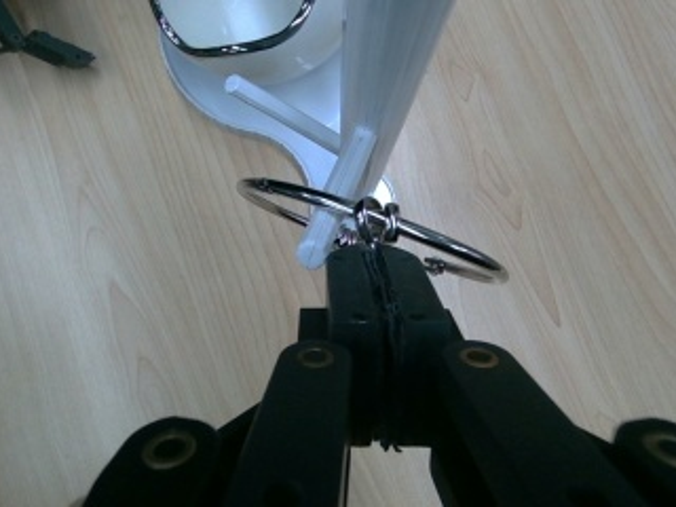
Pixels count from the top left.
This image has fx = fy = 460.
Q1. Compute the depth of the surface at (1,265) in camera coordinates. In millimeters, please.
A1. About 315 mm.

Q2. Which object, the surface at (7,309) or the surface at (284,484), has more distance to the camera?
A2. The surface at (7,309).

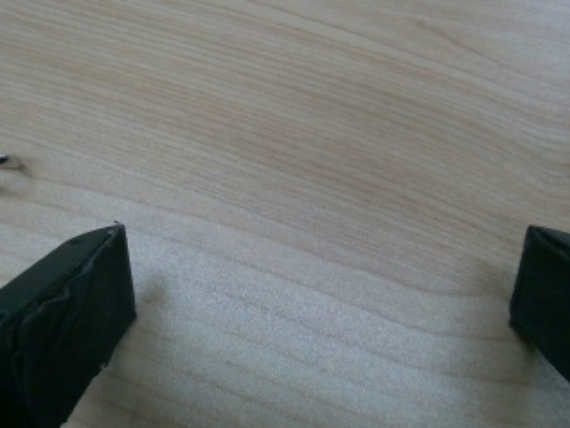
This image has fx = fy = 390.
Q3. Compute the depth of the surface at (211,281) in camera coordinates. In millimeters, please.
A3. About 100 mm.

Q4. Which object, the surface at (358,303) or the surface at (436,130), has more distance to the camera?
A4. The surface at (436,130).

